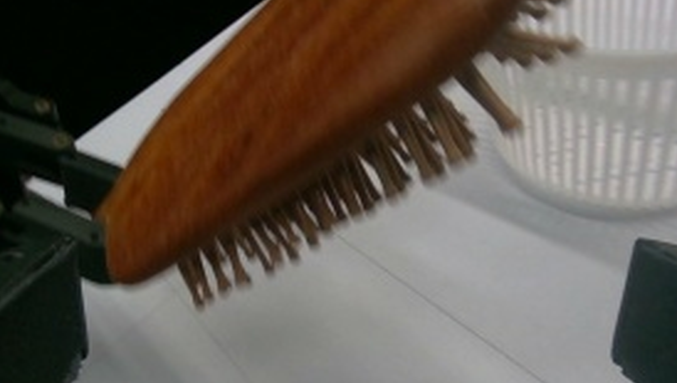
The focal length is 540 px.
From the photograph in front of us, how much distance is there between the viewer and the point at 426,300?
26.9 cm

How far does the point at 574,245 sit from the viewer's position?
0.265 meters

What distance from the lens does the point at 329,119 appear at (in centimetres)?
8.9

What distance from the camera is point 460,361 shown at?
242 mm

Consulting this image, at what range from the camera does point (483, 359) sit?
240 millimetres

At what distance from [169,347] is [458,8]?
10.79 inches

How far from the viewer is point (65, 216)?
16.4 centimetres

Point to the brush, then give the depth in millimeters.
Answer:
(319,90), 91 millimeters

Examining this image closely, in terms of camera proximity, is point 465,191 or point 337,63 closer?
point 337,63

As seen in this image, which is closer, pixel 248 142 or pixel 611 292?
pixel 248 142

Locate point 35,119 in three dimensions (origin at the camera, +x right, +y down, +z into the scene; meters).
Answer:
(-0.117, -0.028, 0.200)

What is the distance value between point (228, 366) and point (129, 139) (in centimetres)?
26.5

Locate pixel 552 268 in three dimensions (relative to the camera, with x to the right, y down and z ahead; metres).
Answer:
(0.101, 0.037, 0.260)

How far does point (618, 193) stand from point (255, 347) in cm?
19.2

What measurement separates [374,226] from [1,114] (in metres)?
0.195

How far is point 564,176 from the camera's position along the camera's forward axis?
265 mm

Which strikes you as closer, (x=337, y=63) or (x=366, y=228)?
(x=337, y=63)

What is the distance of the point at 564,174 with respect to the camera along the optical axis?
0.264 meters
